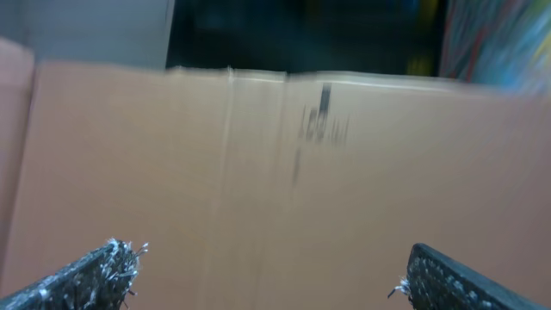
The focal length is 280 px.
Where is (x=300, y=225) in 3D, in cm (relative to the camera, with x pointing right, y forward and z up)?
(6.2, 64.7, -16.6)

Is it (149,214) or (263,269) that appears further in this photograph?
(149,214)

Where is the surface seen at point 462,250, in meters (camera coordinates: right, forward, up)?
(0.385, 0.562, -0.196)

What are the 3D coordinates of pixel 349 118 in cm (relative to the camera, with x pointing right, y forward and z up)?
(17.3, 63.7, 8.0)

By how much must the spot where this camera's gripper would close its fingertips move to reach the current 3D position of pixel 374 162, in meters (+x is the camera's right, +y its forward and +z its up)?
(0.223, 0.522, 0.015)

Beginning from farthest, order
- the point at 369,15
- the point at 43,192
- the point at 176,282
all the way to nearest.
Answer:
the point at 369,15 > the point at 43,192 > the point at 176,282

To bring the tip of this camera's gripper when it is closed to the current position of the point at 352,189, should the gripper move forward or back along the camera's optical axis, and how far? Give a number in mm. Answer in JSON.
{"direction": "forward", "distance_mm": 529}

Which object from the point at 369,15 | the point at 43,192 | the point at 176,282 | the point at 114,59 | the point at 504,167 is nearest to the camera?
the point at 504,167

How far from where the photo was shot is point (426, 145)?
0.592m

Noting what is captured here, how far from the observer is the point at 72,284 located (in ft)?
0.216

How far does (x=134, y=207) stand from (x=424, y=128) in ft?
2.450

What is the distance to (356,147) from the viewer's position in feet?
2.062

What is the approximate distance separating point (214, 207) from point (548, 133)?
72.1 cm

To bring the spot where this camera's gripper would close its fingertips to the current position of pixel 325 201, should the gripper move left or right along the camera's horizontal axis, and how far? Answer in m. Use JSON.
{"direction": "right", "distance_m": 0.119}

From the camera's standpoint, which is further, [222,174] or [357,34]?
[357,34]

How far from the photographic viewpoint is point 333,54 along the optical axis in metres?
2.019

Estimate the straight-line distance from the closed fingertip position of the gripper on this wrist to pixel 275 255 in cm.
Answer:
59.6

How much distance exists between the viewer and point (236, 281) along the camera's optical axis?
2.207 feet

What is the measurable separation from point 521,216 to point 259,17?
2.002 meters

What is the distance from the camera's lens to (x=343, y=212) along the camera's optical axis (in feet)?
2.052

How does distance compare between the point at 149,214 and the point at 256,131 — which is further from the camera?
the point at 149,214

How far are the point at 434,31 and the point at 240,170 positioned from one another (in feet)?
6.206

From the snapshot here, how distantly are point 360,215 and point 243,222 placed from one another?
0.901ft

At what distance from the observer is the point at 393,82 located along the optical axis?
2.039ft

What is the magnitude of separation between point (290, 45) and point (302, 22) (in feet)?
0.617

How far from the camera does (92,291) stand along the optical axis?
0.072 metres

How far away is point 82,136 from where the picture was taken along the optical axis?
0.812 m
